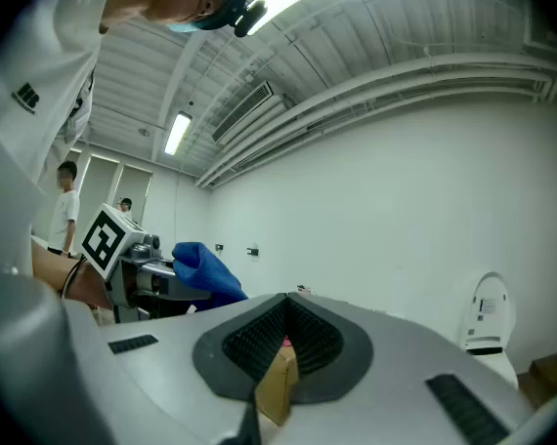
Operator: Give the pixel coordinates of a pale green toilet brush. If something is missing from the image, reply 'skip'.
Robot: skip
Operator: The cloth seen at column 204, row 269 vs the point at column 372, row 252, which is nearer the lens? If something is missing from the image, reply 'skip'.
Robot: the cloth seen at column 204, row 269
